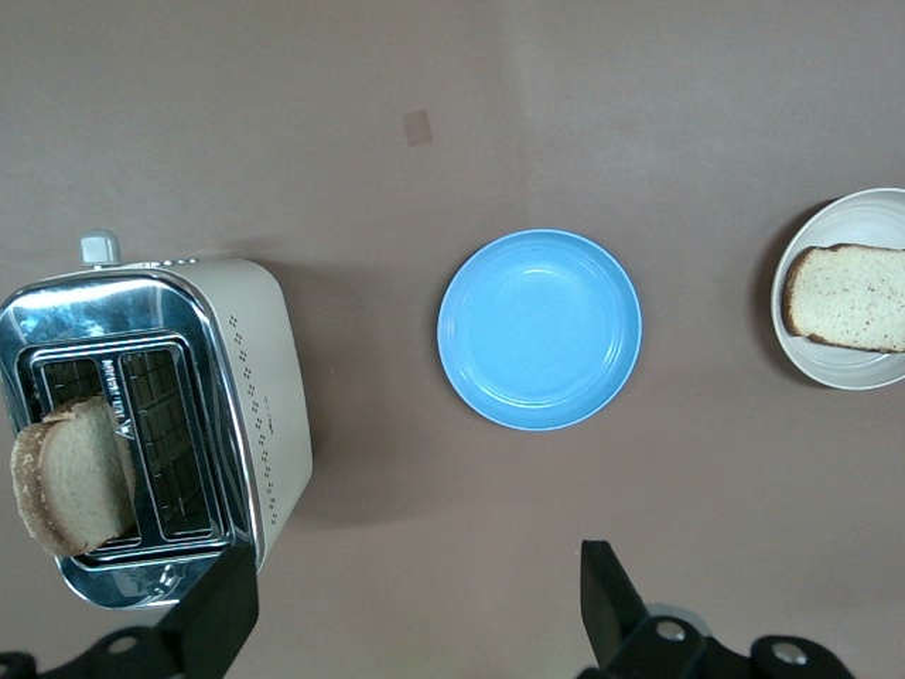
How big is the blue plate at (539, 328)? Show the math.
Physical size ≈ 20.0 cm
Edges: (439, 329), (641, 329)
Size in pixels = 641 - 439 = 202 px
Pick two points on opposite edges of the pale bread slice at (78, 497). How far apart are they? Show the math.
Physical size ≈ 9.6 cm
Edges: (51, 413), (95, 547)
Size in pixels = sqrt((95 - 51)^2 + (547 - 413)^2) = 141 px
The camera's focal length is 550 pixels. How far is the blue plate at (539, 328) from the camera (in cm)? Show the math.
Depth = focal length * physical size / size in pixels = 550 * 20.0 / 202 = 54.5 cm
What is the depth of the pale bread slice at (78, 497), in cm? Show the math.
Depth = focal length * physical size / size in pixels = 550 * 9.6 / 141 = 37.4 cm
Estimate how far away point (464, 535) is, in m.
0.598
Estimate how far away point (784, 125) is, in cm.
52.5
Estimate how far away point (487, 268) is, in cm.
53.0
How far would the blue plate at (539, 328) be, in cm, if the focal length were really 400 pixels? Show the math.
Depth = focal length * physical size / size in pixels = 400 * 20.0 / 202 = 39.6 cm
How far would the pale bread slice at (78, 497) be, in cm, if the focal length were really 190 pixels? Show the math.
Depth = focal length * physical size / size in pixels = 190 * 9.6 / 141 = 12.9 cm
